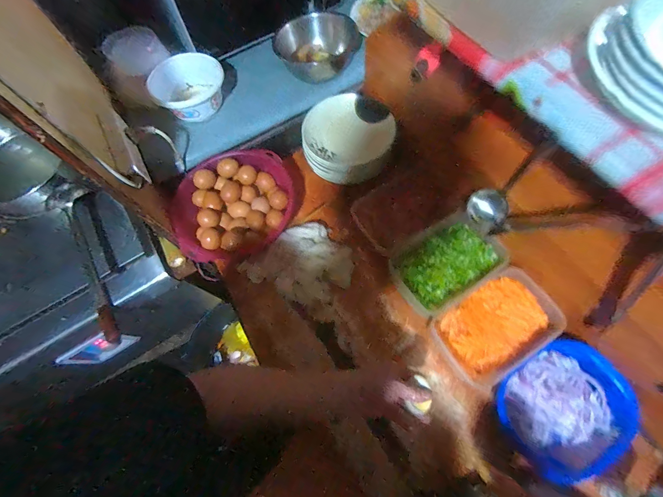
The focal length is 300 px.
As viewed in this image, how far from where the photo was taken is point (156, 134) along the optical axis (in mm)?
593

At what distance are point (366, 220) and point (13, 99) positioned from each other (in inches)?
23.16

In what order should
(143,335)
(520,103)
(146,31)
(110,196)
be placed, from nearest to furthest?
(520,103)
(146,31)
(110,196)
(143,335)

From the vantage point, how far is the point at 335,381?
2.057 ft

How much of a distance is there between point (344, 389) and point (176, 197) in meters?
0.56

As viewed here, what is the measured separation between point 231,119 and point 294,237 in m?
0.34

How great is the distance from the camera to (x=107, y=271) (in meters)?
0.79

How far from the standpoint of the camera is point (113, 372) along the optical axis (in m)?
0.84

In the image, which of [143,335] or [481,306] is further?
[143,335]

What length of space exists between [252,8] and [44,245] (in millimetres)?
838

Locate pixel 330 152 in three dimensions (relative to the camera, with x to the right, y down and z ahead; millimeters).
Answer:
(-3, -237, 733)

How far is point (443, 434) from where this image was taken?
0.56 metres

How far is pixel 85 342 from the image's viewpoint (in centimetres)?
78.7

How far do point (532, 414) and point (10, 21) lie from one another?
116.6cm

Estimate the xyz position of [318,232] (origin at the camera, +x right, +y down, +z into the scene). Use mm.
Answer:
(-30, -38, 700)

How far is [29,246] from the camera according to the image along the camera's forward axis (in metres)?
0.81

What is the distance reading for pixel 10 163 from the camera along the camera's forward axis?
3.140 feet

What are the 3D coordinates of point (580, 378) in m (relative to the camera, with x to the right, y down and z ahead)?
(0.461, 0.242, 0.553)

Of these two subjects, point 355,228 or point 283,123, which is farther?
point 283,123

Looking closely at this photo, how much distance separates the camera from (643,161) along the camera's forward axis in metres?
0.25

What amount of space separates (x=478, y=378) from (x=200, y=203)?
699mm

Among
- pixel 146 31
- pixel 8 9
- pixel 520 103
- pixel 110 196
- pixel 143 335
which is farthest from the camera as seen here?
pixel 143 335
